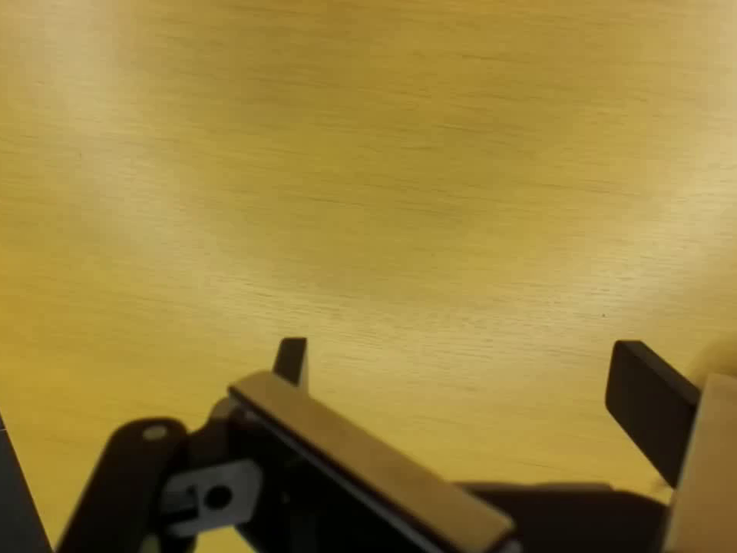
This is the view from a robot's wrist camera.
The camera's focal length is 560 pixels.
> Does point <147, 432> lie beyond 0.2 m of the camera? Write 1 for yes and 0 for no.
0
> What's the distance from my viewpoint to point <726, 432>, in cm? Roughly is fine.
It's about 10 cm away.
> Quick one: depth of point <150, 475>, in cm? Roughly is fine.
Roughly 9 cm from the viewpoint.
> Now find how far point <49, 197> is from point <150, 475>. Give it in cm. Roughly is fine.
Best guess: 42 cm.
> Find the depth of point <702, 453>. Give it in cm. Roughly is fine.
Its depth is about 10 cm.
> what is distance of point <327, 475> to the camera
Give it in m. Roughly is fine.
Roughly 0.09 m.
